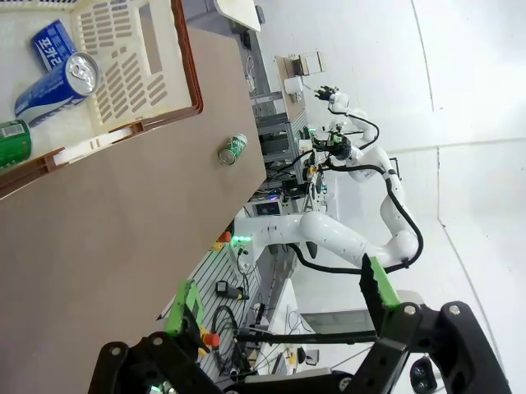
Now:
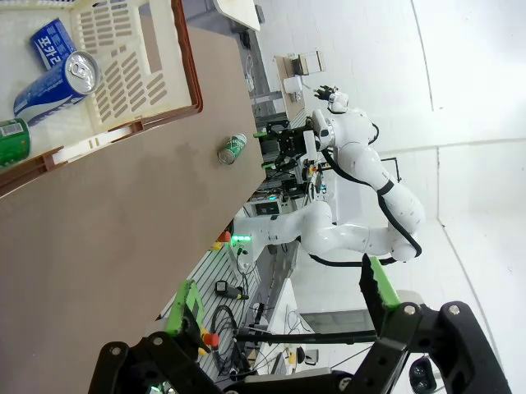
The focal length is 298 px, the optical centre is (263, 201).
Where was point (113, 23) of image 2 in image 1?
[113, 24]
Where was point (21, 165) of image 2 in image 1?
[22, 166]
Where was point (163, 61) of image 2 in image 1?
[163, 63]
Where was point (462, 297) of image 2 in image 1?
[462, 297]
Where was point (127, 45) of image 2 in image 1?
[128, 46]
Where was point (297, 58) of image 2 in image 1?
[298, 59]
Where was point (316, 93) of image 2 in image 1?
[317, 93]
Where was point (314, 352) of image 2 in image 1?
[314, 352]
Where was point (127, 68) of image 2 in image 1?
[128, 69]
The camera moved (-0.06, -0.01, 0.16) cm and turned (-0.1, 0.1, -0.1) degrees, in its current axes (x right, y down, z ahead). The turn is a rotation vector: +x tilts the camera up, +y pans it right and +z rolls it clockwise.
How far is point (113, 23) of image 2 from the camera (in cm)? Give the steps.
Match in image 1: (113, 24)
Lens distortion: too large to triangulate
Depth by eye ≈ 34.1 cm
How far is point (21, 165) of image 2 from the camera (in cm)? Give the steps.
Match in image 1: (22, 166)
Lens distortion: too large to triangulate
Depth by eye ≈ 13.7 cm
